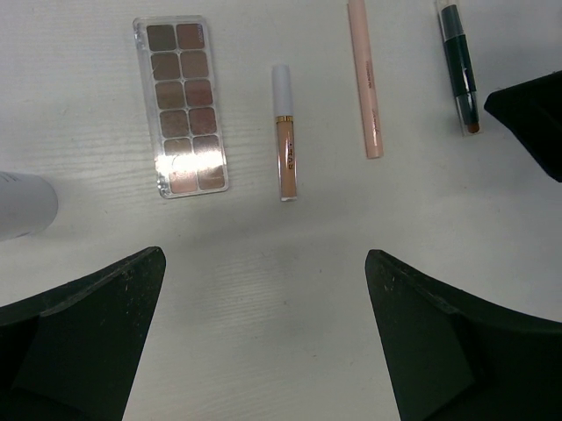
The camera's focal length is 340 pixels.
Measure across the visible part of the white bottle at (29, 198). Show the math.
Actual span ≈ 4.0 cm
Opposite edges: (29, 174), (29, 234)
Apparent span = 234 − 174 = 60 px
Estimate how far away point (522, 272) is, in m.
0.33
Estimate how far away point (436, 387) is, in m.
0.08
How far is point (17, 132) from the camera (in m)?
0.24
